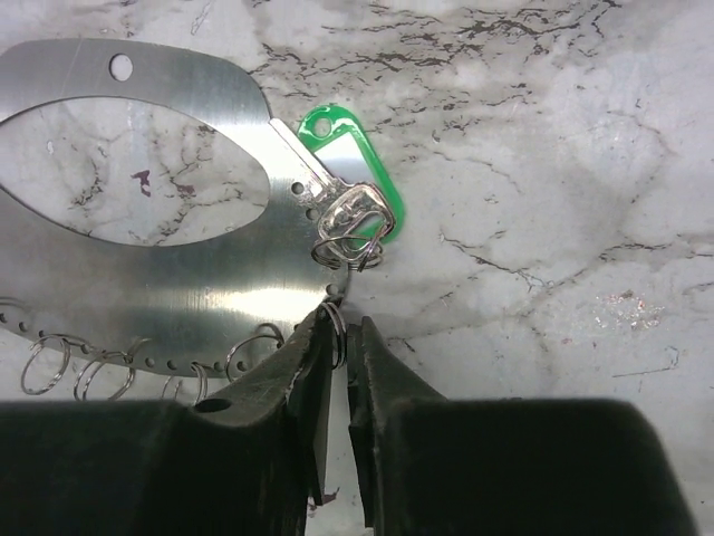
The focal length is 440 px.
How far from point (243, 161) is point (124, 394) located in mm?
108

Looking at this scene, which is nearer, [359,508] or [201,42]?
[201,42]

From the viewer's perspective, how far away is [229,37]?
0.14 m

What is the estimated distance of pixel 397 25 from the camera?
5.20 inches

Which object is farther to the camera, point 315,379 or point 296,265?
point 296,265

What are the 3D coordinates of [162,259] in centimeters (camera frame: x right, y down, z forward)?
(-7.3, -0.4, 16.1)

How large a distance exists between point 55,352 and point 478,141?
0.599 ft

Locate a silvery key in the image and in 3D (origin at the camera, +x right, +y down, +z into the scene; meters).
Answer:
(318, 184), at (-0.014, -0.029, 0.146)

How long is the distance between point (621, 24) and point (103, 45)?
16.5 centimetres

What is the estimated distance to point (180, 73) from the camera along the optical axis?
5.76 inches

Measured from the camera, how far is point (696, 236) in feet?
0.43

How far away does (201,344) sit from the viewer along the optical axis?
0.17 metres

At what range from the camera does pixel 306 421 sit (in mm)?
89

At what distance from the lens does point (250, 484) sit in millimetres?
55

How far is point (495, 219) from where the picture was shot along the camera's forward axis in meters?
0.14

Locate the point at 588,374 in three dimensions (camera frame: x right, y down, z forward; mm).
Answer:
(75, 34, 144)

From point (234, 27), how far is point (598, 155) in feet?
0.40

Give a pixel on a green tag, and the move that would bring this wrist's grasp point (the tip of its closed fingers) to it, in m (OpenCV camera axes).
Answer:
(355, 156), offset (0.004, -0.056, -0.008)
